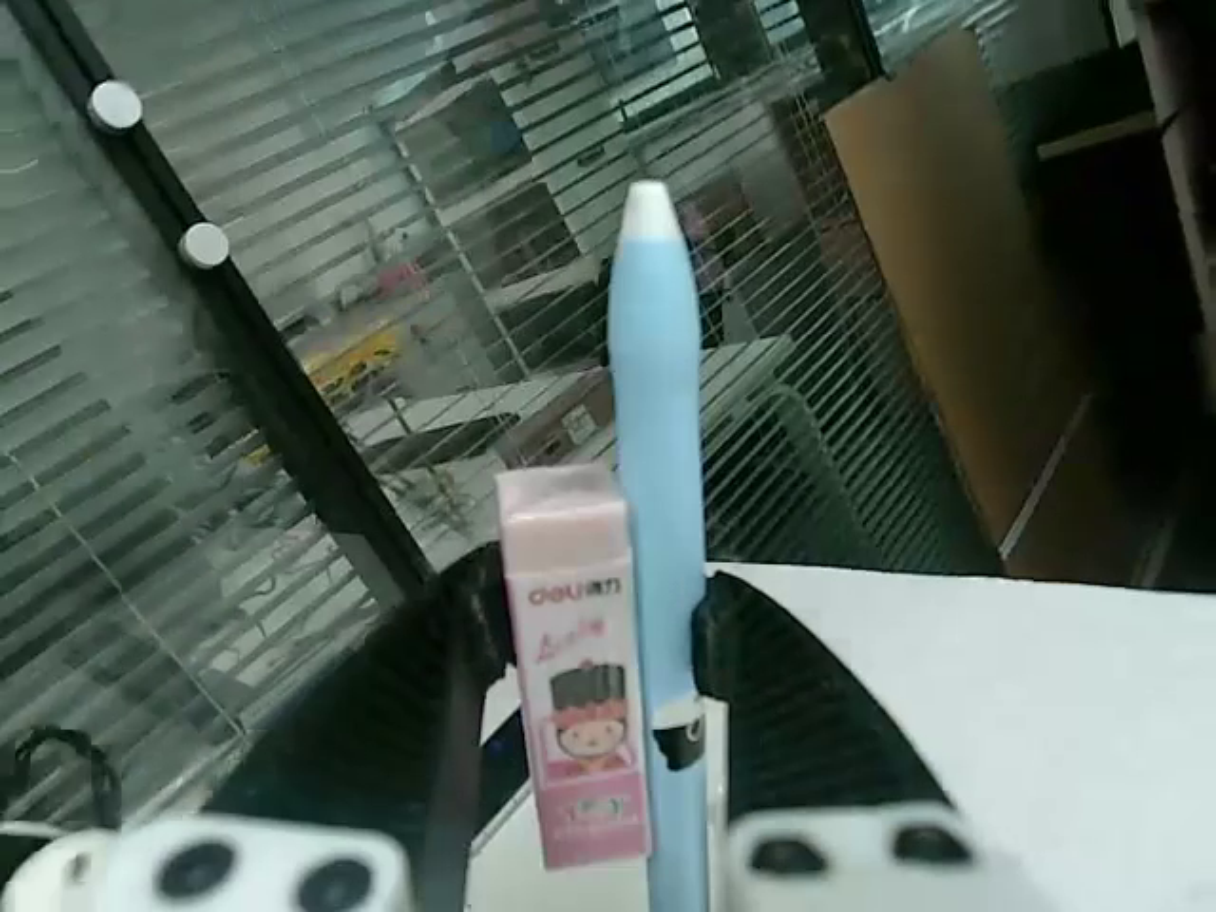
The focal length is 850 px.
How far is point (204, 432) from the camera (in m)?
0.638
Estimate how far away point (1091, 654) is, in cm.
48.3
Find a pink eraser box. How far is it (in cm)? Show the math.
Pixel: (572, 759)
Edge pixels: (517, 671), (636, 659)
Size in the image = √((636 − 517)² + (671 − 659)²) = 120 px
True size ≈ 1.8 cm
Distance = focal length × true size ÷ size in the image = 850 × 1.8 ÷ 120 = 12.8 cm
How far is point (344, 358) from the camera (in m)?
0.702
